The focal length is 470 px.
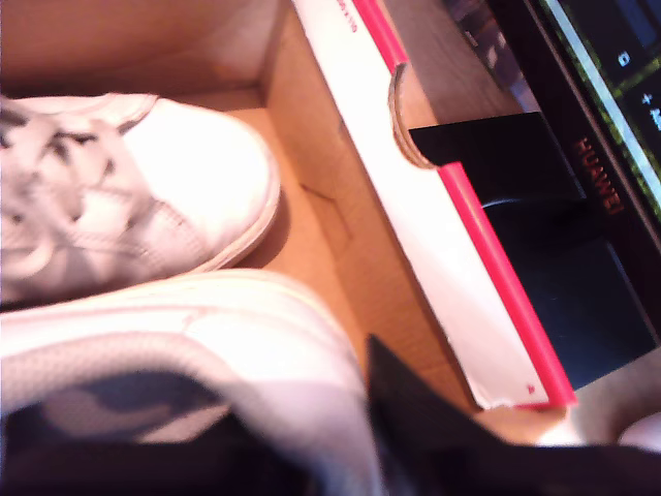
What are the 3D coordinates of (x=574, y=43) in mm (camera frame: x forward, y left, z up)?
(180, -91, 78)

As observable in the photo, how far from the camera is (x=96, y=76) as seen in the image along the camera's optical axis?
0.228 meters

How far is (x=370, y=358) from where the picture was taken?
0.115 meters

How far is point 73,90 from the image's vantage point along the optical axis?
230 mm

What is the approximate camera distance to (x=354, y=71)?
18.8cm

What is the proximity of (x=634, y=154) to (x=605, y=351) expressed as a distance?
0.567 feet

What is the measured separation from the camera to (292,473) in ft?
0.255

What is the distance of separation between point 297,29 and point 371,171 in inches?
3.14

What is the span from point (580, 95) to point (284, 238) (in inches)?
5.92

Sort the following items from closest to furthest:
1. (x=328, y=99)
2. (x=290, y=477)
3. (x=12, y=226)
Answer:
(x=290, y=477)
(x=12, y=226)
(x=328, y=99)

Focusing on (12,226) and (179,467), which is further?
(12,226)

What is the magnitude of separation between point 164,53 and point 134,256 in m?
0.113

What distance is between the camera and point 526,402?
0.504 feet

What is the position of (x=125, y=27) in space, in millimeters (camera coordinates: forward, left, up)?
(208, 93, 97)

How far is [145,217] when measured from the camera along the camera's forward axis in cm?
17.7

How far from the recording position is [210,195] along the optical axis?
195mm

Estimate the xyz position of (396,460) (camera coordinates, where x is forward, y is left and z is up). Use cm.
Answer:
(9.4, -1.2, -4.2)

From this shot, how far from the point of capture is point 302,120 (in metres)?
0.242

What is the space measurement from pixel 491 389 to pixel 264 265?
126mm

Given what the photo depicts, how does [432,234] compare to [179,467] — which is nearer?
[179,467]

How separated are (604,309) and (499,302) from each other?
19.8 centimetres

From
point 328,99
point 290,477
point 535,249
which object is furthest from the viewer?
point 535,249

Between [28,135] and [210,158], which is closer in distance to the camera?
[28,135]
